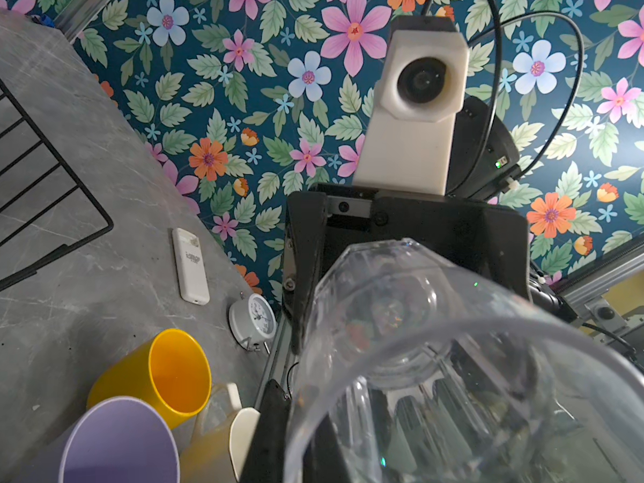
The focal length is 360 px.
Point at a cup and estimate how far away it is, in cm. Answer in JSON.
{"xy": [162, 374], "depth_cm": 38.6}
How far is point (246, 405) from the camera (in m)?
0.551
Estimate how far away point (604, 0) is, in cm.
62.0
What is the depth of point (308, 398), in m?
0.077
